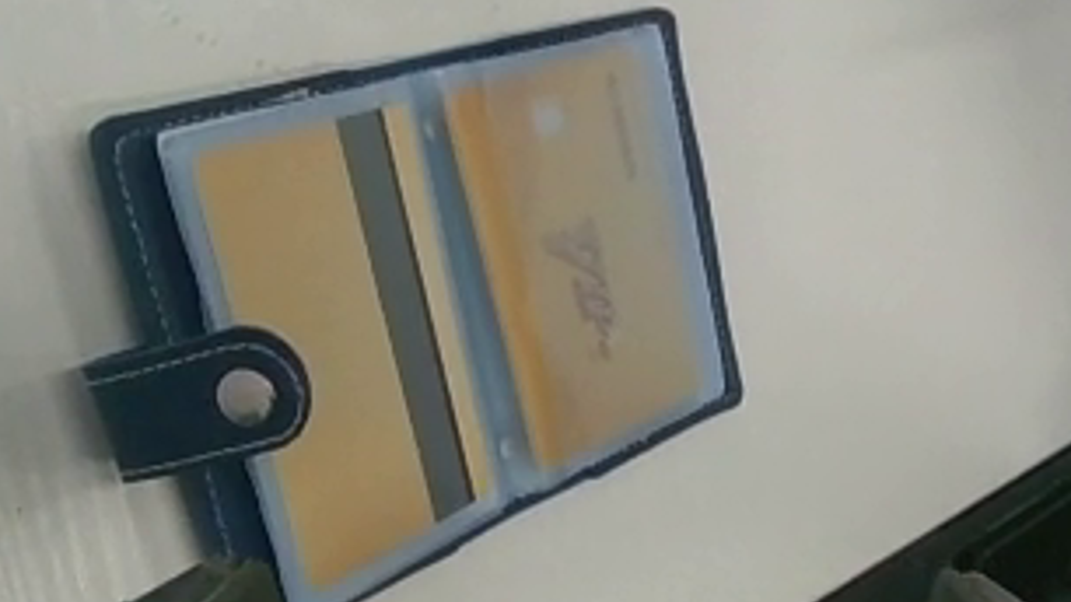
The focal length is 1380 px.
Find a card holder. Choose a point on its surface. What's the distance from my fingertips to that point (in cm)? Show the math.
Where the fingertips would meet: at (599, 586), depth ≈ 15.0 cm
Card holder: at (442, 264), depth ≈ 28.5 cm
Forward = object depth - fingertip depth = 28.5 - 15.0 = 13.5 cm
Right of the fingertips ≈ -3.7 cm
Down from the fingertips ≈ -5.2 cm
Straight-line distance = sqrt(forward^2 + right^2 + down^2) = sqrt(13.5^2 + (-3.7)^2 + (-5.2)^2) = 14.9 cm
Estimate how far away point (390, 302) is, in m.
0.276
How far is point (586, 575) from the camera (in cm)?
33.5
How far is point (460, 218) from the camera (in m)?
0.287
